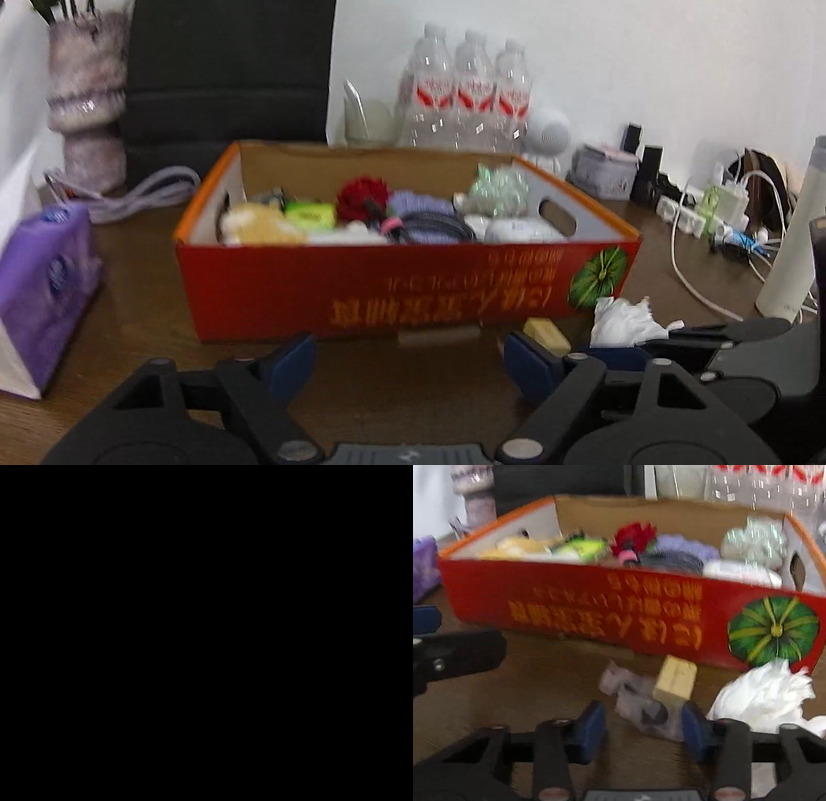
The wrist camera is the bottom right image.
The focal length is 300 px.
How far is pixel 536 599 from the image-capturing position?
0.216 metres

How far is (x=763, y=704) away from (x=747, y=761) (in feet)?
0.198

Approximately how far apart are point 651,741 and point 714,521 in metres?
0.288

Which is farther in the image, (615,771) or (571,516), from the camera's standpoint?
(571,516)

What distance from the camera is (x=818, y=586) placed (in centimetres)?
17.7

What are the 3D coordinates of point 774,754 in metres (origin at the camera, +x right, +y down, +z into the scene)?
(0.048, 0.038, 0.080)

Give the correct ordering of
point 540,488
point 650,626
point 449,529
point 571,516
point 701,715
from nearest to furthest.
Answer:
point 701,715 → point 650,626 → point 571,516 → point 540,488 → point 449,529

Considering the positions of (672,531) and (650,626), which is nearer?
(650,626)

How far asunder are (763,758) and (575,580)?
152mm

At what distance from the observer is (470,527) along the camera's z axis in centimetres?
54.2

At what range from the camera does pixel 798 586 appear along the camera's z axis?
9.12 inches

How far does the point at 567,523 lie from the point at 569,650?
0.257m

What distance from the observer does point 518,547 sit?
0.274 m

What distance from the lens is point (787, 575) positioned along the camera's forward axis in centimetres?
26.6

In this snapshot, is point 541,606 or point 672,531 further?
point 672,531

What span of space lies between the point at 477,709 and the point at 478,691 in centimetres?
1.8

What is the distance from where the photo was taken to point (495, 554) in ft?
0.879

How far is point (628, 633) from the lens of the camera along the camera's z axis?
20.6cm

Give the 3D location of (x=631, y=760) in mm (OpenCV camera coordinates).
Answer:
(6, 67, 148)

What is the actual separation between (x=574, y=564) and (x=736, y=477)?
1.112 feet

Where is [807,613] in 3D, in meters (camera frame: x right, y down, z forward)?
(0.109, -0.011, 0.150)

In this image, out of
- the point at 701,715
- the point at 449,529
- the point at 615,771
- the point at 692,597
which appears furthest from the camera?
the point at 449,529

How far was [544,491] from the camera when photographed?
0.443 m
